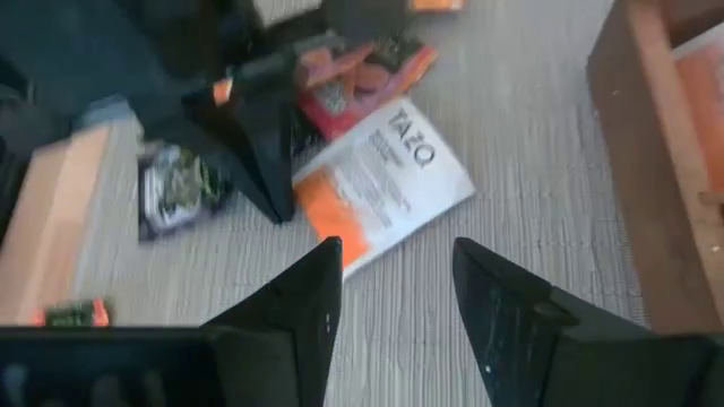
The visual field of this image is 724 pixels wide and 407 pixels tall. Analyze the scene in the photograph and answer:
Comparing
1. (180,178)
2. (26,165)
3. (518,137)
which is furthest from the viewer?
(26,165)

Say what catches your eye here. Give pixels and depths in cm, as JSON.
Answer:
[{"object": "brown wooden tray", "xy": [655, 135], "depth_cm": 12.1}]

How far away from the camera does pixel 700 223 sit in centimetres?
10.6

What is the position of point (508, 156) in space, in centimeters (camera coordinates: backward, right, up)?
(-17.8, 7.2, 2.3)

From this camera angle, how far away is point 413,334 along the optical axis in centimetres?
16.9

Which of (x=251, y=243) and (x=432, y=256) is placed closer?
(x=432, y=256)

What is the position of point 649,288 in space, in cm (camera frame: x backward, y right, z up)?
(-13.7, 10.9, -3.2)

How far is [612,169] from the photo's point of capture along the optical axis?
0.161 metres

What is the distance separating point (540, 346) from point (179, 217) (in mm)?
224

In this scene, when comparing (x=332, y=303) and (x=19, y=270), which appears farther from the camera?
(x=19, y=270)

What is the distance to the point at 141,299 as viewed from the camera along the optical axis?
0.224m

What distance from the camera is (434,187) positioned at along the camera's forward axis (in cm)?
18.4

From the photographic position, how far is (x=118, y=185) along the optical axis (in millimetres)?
260

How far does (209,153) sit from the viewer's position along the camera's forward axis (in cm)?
17.2

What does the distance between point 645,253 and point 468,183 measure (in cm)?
7.5

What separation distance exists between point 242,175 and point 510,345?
148 millimetres

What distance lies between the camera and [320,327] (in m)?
0.078

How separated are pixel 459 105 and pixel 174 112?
13.8 centimetres
